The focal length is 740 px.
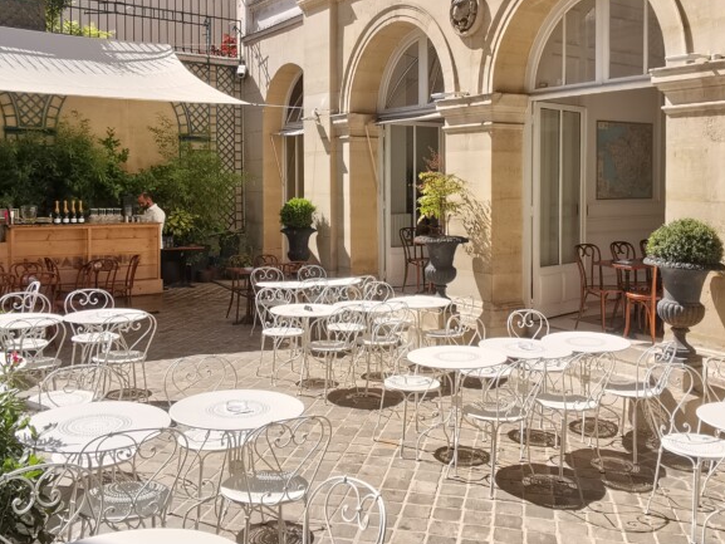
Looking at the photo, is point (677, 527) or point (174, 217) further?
point (174, 217)

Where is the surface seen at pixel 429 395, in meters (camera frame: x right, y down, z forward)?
(0.59, 1.03, 6.49)

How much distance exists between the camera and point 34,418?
4107mm

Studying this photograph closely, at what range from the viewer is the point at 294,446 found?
507 cm

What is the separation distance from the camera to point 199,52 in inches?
561

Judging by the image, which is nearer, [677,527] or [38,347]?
[677,527]

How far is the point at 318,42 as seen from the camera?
402 inches

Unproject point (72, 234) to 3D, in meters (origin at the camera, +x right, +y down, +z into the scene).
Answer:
(-4.05, -0.57, 10.53)

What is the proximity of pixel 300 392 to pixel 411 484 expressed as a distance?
2174 millimetres

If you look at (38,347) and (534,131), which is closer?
(38,347)

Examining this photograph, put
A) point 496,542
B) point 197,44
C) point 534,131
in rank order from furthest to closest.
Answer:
point 197,44, point 534,131, point 496,542

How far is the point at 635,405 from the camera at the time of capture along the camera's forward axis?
17.3ft

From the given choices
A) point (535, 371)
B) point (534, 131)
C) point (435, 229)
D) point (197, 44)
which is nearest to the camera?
point (535, 371)

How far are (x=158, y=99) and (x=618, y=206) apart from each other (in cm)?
635

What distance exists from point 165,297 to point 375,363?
497 cm

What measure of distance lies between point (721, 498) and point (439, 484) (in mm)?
1666

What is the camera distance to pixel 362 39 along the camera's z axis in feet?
31.2

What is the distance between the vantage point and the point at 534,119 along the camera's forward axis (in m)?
7.83

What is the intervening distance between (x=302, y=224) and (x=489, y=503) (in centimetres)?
686

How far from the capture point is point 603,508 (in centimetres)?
431

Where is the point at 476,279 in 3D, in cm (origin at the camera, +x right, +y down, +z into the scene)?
(124, 5, 797)

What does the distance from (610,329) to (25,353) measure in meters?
5.54

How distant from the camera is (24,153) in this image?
11.6 metres
